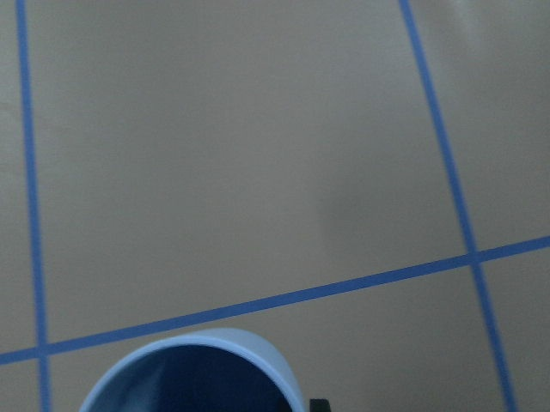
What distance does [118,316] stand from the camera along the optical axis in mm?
367

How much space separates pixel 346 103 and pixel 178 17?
19.8 cm

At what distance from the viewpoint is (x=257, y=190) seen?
0.386 m

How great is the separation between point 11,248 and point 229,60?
28.0 centimetres

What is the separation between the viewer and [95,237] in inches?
14.93

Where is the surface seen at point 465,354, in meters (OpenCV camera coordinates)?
(0.171, 0.131, 0.359)

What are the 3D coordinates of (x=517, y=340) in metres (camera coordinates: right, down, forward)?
(0.220, 0.120, 0.361)

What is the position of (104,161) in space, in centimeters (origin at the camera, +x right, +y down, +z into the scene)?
(-16.8, -4.6, 39.2)

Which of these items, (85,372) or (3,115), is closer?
(85,372)

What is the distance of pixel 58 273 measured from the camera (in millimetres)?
374

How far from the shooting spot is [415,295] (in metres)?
0.369

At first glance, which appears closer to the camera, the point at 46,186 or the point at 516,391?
the point at 516,391

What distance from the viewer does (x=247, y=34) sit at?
414 millimetres

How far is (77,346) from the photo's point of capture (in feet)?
1.189

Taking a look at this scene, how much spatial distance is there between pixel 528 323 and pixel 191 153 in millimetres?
354

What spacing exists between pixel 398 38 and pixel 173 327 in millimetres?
363

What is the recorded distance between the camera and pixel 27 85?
0.406 metres

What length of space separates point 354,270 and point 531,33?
311 mm

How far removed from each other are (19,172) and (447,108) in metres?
0.428

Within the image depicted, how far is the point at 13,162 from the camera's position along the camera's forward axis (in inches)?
15.44
